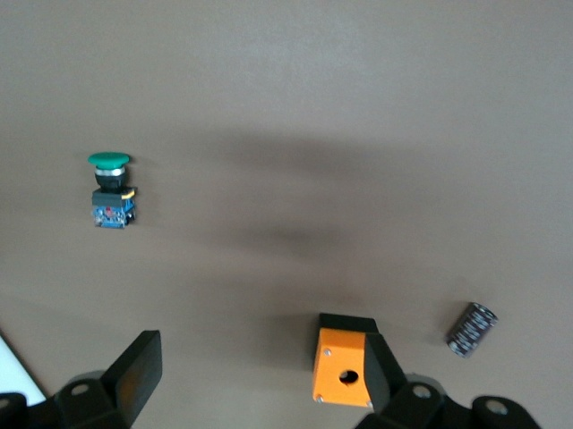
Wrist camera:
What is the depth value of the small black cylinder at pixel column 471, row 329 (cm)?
The camera sees the small black cylinder at pixel column 471, row 329 at a depth of 40.7 centimetres.

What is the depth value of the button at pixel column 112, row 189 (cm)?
The camera sees the button at pixel column 112, row 189 at a depth of 36.7 centimetres.

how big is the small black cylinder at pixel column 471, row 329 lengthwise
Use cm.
In real life, the small black cylinder at pixel column 471, row 329 is about 6.7 centimetres long.

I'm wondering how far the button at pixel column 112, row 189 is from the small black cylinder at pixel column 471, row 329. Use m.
Measured in 3D, the distance from the small black cylinder at pixel column 471, row 329 to the button at pixel column 112, row 189 is 0.437 metres.

